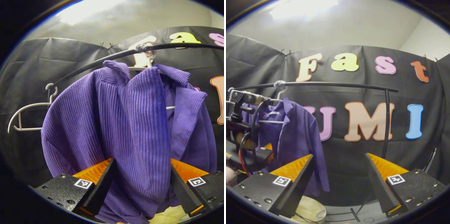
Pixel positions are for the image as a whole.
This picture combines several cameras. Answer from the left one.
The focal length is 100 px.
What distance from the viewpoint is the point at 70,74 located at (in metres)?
0.275

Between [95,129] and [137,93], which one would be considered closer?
[137,93]

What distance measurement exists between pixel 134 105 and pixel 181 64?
0.586 meters

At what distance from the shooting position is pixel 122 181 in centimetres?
11.2

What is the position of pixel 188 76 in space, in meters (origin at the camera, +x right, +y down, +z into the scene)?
(0.116, -0.067, 0.114)

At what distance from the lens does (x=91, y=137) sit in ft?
0.383

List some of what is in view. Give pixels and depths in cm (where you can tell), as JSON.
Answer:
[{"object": "purple ribbed shirt", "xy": [126, 124], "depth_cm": 11.2}, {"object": "black rail", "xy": [188, 46], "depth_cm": 13.5}, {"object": "empty white hanger", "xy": [29, 115]}]

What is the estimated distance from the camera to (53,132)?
0.125m

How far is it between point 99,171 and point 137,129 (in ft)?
0.238

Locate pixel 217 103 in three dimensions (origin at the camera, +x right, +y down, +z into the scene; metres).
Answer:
(0.486, -0.053, 0.267)

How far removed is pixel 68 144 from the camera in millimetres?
133

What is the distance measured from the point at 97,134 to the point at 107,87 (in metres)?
0.067

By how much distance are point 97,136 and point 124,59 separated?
0.895 metres

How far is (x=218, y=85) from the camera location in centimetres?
24.5

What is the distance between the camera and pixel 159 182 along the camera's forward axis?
0.069 metres

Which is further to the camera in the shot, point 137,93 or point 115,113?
point 115,113

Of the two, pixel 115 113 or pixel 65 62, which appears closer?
pixel 115 113

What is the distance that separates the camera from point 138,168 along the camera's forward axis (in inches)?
3.68
